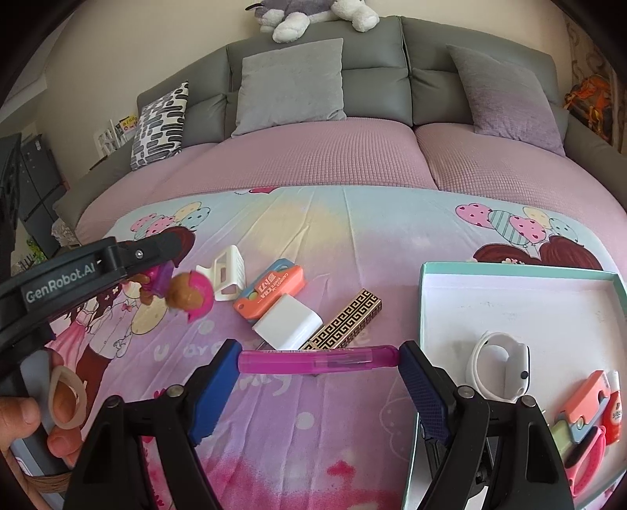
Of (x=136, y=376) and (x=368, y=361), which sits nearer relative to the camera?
(x=368, y=361)

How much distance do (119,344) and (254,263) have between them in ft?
0.671

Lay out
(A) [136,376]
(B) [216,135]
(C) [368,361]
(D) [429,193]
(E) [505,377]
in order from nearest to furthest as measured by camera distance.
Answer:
(C) [368,361] < (E) [505,377] < (A) [136,376] < (D) [429,193] < (B) [216,135]

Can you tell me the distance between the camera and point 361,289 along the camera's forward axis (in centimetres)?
21.7

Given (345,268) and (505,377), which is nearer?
(505,377)

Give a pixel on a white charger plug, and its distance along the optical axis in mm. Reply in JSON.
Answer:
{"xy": [288, 322], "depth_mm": 182}

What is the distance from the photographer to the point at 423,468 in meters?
0.111

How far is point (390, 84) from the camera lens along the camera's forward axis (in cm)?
63.3

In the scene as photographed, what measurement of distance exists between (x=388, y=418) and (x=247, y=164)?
1.789 feet

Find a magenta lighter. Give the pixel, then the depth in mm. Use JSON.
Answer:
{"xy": [319, 359], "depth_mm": 106}

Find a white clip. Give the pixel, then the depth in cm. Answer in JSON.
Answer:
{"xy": [229, 271], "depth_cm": 22.0}

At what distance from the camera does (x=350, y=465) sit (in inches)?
4.85

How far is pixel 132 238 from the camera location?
35.5 cm

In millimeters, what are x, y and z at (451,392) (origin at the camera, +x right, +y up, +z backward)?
(47, -40, -68)

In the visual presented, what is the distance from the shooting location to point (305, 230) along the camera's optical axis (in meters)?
0.284

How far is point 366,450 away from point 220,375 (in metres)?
0.113

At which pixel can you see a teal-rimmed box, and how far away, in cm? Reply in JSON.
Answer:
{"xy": [517, 271], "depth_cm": 16.3}

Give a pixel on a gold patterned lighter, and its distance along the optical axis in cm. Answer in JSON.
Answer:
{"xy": [341, 326], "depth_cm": 18.2}

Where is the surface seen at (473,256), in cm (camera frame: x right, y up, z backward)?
(16.4, 2.2, -21.7)

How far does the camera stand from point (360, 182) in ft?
1.275

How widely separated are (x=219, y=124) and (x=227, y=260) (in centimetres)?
98.4

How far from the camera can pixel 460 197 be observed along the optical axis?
0.967ft

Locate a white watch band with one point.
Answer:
[502, 369]
